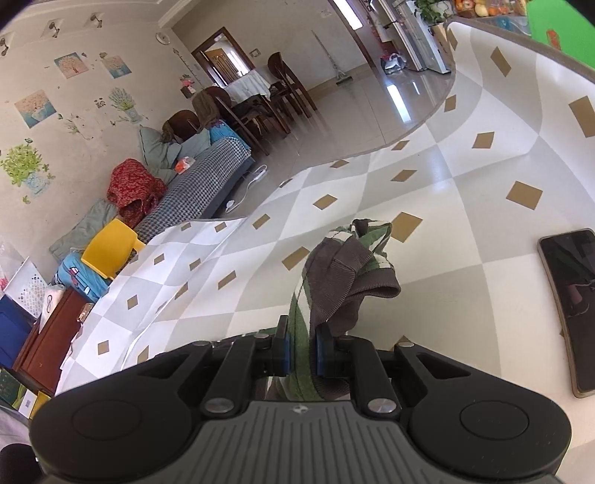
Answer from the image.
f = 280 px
Operator: Can you tell how far pixel (421, 273) is from the camera in centimetres?
Robot: Somewhere near 27.5cm.
Operator: Give me the range from the camera to pixel (462, 77). In centimetres, please.
Robot: It's about 43.3cm away.
Operator: Which is closest to the camera between pixel (179, 217) and pixel (116, 412)?
Robot: Pixel (116, 412), it seems.
